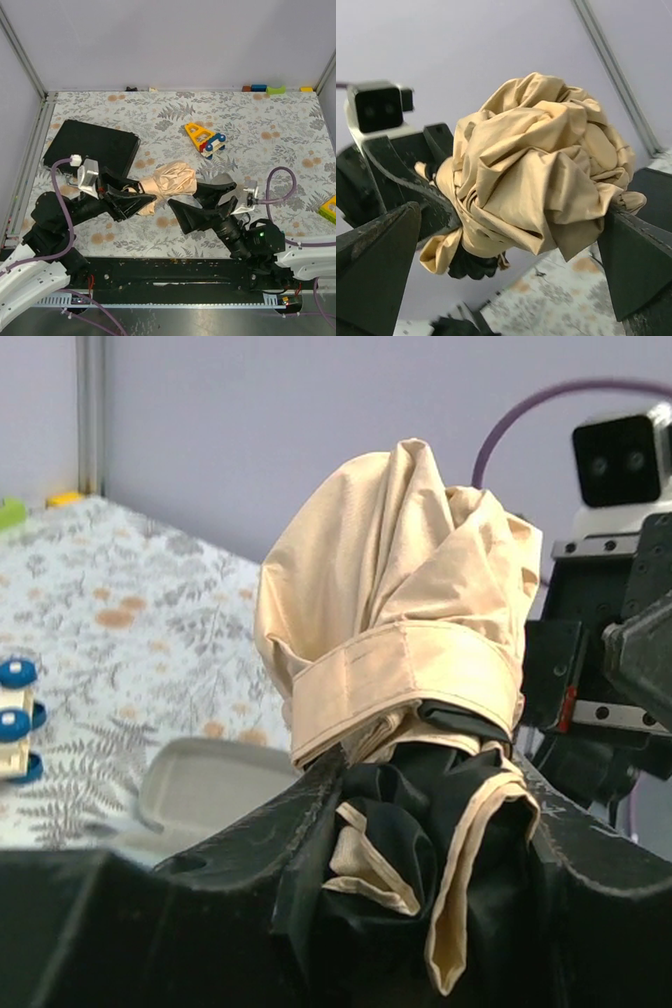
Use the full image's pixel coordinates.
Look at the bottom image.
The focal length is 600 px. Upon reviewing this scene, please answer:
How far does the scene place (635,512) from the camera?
26.4cm

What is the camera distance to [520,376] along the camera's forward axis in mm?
687

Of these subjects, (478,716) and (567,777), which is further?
(567,777)

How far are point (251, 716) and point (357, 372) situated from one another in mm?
453

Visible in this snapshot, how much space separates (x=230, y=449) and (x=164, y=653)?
346mm

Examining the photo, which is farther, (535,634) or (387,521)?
(535,634)

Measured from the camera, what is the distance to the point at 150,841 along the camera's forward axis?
0.500 m

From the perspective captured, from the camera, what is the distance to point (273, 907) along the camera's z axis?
2.67 inches

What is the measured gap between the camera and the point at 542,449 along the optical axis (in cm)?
71.2

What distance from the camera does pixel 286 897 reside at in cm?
7.2

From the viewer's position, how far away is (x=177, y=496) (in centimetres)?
95.6

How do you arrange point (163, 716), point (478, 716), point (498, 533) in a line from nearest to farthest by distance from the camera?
point (478, 716) < point (498, 533) < point (163, 716)

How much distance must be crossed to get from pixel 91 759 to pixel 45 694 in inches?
3.82

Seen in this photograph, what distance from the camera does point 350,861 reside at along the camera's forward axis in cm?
9.6

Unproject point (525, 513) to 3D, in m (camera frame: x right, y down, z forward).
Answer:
(0.247, -0.207, 0.756)

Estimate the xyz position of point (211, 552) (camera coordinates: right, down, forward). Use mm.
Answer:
(-175, -174, 917)

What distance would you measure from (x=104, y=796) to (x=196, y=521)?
543 mm
